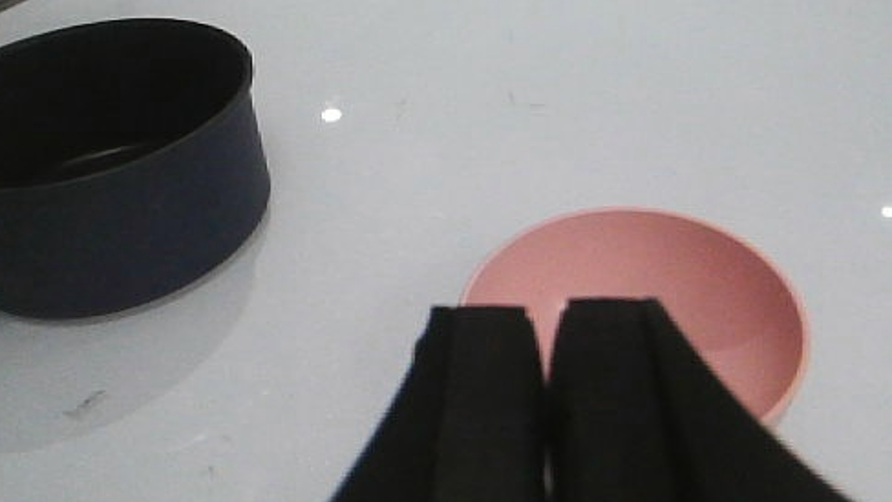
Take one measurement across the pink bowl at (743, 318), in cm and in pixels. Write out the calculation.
Physical size ≈ 12.8 cm
Edges: (494, 255), (806, 342)
Size in the image = √((806 − 494)² + (342 − 255)²) = 324 px
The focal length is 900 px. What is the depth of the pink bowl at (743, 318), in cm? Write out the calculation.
Depth = focal length × physical size / size in the image = 900 × 12.8 / 324 = 35.6 cm
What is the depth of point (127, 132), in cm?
55.7
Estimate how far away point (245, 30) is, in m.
0.714
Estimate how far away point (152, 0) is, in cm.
77.1
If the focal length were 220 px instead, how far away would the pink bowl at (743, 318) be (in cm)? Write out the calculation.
Depth = focal length × physical size / size in the image = 220 × 12.8 / 324 = 8.7 cm
